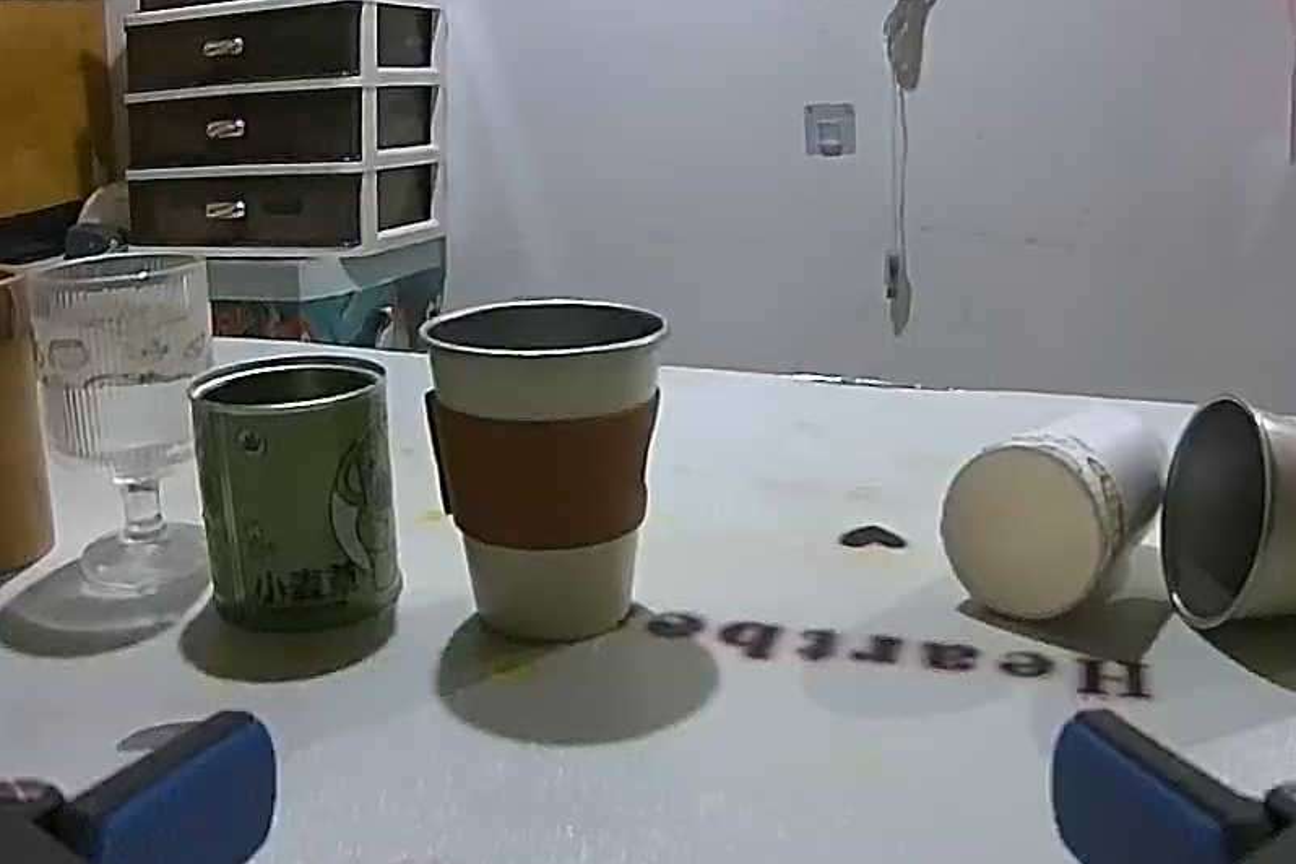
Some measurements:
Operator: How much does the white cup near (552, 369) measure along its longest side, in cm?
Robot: 11.9 cm, roughly.
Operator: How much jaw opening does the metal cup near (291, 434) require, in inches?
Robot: 2.6 in wide.
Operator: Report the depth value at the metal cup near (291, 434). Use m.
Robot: I'd estimate 0.387 m.
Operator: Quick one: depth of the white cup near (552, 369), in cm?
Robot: Approximately 36.8 cm.
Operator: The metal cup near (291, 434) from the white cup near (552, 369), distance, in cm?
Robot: The distance is about 9.4 cm.
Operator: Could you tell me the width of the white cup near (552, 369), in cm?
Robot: Something like 6.6 cm.
